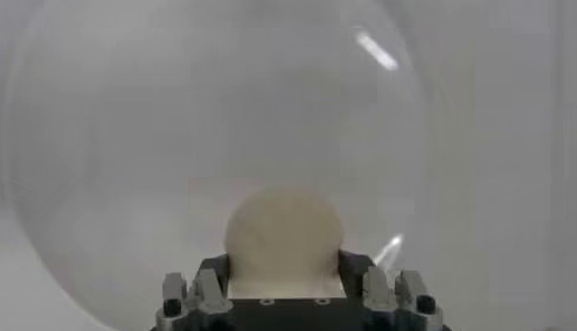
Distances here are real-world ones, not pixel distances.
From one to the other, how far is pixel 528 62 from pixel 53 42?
41.8cm

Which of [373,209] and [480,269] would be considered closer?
[373,209]

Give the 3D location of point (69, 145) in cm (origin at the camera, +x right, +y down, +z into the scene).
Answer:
(-15.1, -1.4, 25.6)

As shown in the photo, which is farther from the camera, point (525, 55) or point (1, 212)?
point (525, 55)

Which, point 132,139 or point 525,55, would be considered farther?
point 525,55

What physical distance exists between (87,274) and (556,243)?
0.46 meters

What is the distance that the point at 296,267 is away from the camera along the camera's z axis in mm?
220

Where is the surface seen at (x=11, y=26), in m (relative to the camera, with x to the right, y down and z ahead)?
(-0.186, -0.094, 0.248)

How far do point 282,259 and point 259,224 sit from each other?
24 millimetres

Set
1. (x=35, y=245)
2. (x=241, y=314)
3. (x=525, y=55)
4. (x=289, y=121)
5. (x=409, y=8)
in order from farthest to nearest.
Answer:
(x=525, y=55) > (x=409, y=8) > (x=289, y=121) > (x=35, y=245) > (x=241, y=314)

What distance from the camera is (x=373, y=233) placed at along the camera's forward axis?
33.3cm

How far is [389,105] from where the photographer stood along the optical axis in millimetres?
326

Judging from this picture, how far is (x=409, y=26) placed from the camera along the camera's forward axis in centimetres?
34.5

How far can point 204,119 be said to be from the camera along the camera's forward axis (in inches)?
11.37

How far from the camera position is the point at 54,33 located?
0.24 meters

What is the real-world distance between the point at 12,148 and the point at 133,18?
0.387ft

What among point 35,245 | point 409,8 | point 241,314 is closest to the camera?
point 241,314

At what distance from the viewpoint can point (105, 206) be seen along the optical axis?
267 millimetres

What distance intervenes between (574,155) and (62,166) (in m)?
0.47

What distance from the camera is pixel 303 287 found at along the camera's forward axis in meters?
0.22

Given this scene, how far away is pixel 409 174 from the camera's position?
337 mm

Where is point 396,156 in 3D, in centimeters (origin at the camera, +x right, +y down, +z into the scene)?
(9.1, -0.7, 33.3)

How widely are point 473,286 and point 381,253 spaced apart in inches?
4.96
